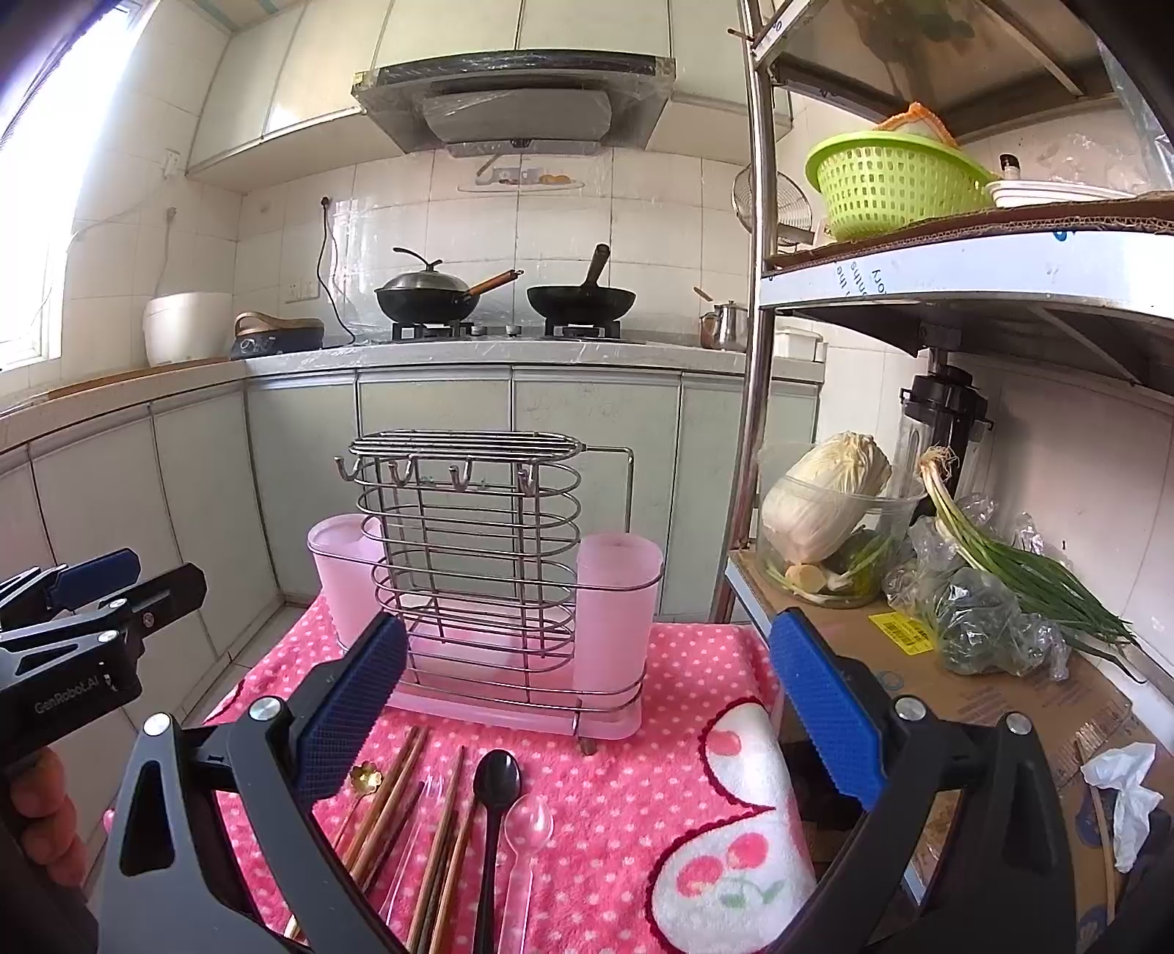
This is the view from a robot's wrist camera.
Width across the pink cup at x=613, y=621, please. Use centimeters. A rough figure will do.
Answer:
5 centimeters
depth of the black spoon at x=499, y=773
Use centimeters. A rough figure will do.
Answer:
28 centimeters
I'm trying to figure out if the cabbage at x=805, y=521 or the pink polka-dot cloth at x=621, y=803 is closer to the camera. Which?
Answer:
the pink polka-dot cloth
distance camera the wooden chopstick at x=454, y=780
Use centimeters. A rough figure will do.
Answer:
28 centimeters
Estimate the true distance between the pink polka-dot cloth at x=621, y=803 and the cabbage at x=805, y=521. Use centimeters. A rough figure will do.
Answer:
35 centimeters
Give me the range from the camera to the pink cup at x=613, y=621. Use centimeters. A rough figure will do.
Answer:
30 centimeters
